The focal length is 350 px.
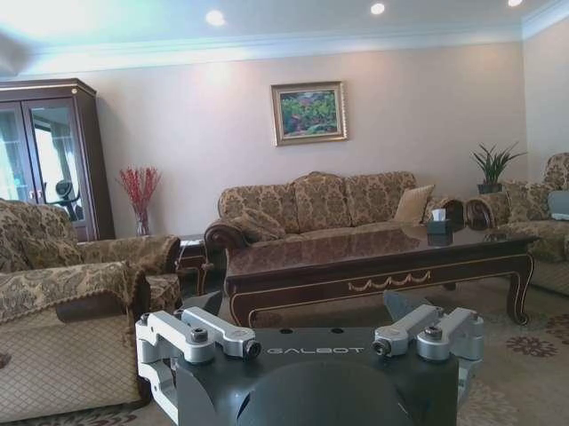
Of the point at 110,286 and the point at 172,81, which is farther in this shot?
the point at 172,81

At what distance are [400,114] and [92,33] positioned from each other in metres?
3.22

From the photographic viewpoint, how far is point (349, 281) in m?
1.82

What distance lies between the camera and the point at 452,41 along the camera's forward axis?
3.96 m

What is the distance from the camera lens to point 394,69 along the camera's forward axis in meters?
3.90

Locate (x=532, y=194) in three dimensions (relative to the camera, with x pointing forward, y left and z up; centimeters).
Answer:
(267.5, -189.7, 18.2)

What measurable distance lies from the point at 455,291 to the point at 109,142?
350.8 cm

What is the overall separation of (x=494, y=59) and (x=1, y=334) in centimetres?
500.6

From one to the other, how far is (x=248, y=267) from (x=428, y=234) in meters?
1.18

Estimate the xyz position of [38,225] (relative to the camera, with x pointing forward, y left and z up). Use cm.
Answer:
(191.0, 136.4, -4.1)

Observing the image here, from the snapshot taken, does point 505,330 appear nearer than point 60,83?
Yes

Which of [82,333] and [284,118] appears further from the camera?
[284,118]

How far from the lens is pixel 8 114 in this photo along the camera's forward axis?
309.5cm

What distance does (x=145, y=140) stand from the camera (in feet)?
11.92

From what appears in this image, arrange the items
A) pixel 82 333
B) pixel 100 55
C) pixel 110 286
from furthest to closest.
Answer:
pixel 100 55, pixel 82 333, pixel 110 286

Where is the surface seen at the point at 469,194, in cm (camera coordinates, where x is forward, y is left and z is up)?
(402.2, -211.5, 27.2)

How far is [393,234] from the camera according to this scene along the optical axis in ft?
7.97

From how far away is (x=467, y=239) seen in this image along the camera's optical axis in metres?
1.99

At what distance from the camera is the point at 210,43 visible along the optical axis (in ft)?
11.91

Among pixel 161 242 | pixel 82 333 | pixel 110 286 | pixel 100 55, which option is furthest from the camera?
pixel 100 55

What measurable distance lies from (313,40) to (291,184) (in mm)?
1597

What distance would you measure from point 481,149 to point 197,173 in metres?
3.26

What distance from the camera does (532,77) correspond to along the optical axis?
3984mm
